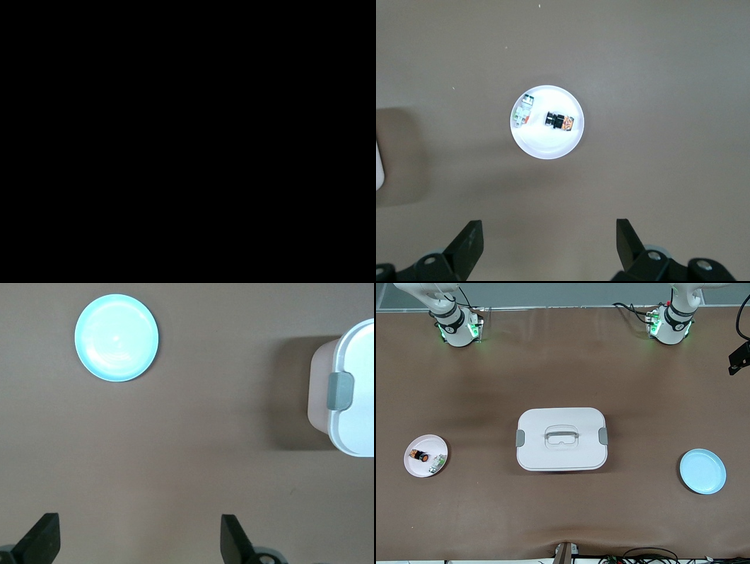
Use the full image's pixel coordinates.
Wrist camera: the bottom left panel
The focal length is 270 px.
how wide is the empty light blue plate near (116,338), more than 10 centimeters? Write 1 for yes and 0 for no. 1
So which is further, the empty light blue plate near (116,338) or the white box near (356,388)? empty light blue plate
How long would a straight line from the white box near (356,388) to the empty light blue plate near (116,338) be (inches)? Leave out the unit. 18.7
